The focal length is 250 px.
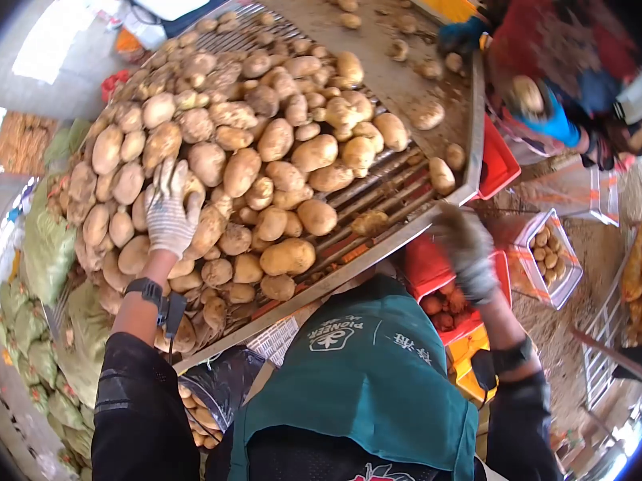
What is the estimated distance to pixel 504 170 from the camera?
608 millimetres

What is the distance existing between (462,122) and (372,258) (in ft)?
1.27

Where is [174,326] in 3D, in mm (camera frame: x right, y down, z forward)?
(-218, 128, 303)

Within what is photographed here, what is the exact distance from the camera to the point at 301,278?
50.4 centimetres

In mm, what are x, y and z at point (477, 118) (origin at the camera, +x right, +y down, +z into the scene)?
(330, -258, 394)

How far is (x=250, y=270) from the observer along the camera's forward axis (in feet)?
1.52

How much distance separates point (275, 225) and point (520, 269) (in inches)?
30.06

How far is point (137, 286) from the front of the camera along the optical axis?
261 millimetres

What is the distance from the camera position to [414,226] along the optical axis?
0.42 meters

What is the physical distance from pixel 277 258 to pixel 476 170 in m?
0.42

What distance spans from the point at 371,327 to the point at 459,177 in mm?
334

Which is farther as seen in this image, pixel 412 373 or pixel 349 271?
pixel 349 271

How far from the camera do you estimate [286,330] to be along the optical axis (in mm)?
1179

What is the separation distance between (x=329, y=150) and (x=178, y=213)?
0.28 metres

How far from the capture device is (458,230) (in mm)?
288

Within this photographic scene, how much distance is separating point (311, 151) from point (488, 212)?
1132 millimetres

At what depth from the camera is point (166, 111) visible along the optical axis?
328mm

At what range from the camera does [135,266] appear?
0.36 m

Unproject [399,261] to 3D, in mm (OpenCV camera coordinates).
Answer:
(334, 87, 1012)
